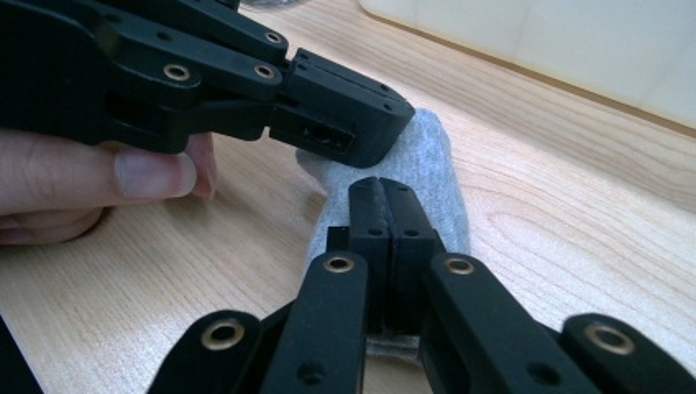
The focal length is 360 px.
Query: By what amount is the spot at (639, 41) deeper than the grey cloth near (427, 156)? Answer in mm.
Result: 35 millimeters
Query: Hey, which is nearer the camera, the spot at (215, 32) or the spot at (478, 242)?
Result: the spot at (215, 32)
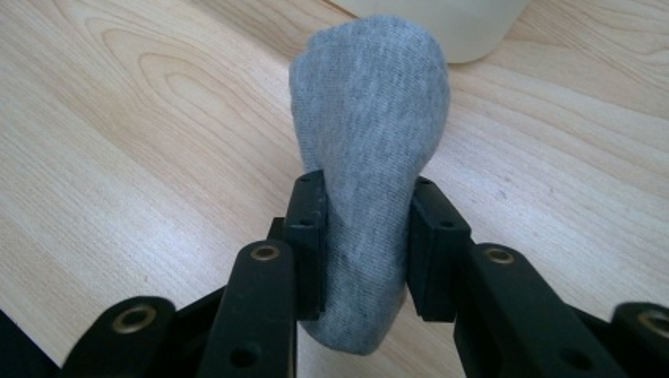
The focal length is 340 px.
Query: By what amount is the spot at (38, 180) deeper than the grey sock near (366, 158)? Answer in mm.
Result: 93 millimeters
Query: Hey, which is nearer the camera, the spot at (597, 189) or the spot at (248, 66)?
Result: the spot at (597, 189)
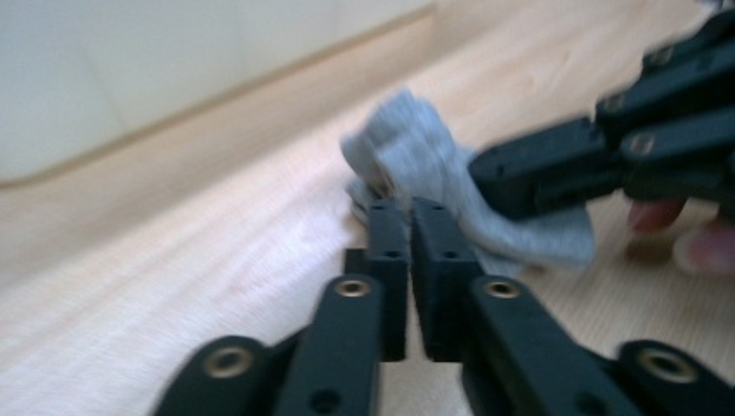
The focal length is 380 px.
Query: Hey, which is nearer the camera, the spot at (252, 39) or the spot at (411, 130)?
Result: the spot at (411, 130)
